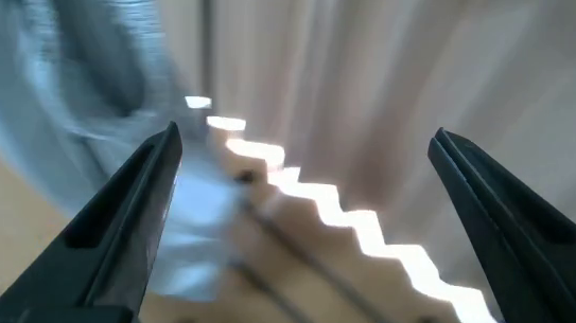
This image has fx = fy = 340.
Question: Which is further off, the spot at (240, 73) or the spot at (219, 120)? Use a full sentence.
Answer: In terms of distance to the camera, between the spot at (240, 73) and the spot at (219, 120) the larger belongs to the spot at (219, 120).

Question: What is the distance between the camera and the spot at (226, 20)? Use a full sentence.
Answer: From the look of it, the spot at (226, 20) is 90.6 cm from the camera.

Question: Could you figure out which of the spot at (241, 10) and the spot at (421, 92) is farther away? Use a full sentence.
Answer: Between the spot at (241, 10) and the spot at (421, 92), the object deeper in the scene is the spot at (241, 10).

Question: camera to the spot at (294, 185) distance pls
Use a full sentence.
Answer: The spot at (294, 185) sits 116.1 cm from the camera.

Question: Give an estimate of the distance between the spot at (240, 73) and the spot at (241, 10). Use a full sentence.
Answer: The estimated distance from the spot at (241, 10) to the spot at (240, 73) is 19.1 cm.

